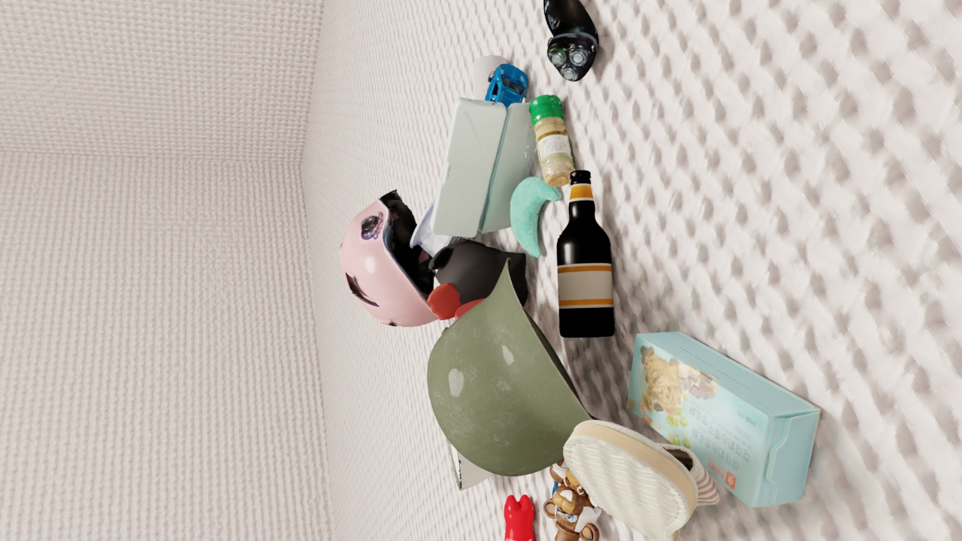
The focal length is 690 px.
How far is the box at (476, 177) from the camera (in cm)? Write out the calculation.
Endpoints: (499, 102), (471, 238)
True size: about 18.3 cm
Size in pixels = sqrt((499 - 471)^2 + (238 - 102)^2) = 139 px
Depth = focal length * true size / size in pixels = 690 * 18.3 / 139 = 90.8 cm
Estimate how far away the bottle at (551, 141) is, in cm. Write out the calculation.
Endpoints: (543, 94), (561, 186)
True size: about 11.4 cm
Size in pixels = sqrt((561 - 543)^2 + (186 - 94)^2) = 94 px
Depth = focal length * true size / size in pixels = 690 * 11.4 / 94 = 83.7 cm
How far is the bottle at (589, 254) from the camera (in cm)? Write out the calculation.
Endpoints: (580, 169), (586, 338)
True size: about 18.4 cm
Size in pixels = sqrt((586 - 580)^2 + (338 - 169)^2) = 169 px
Depth = focal length * true size / size in pixels = 690 * 18.4 / 169 = 75.1 cm
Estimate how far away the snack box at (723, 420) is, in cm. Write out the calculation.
Endpoints: (630, 372), (808, 470)
True size: about 16.7 cm
Size in pixels = sqrt((808 - 630)^2 + (470 - 372)^2) = 203 px
Depth = focal length * true size / size in pixels = 690 * 16.7 / 203 = 56.8 cm
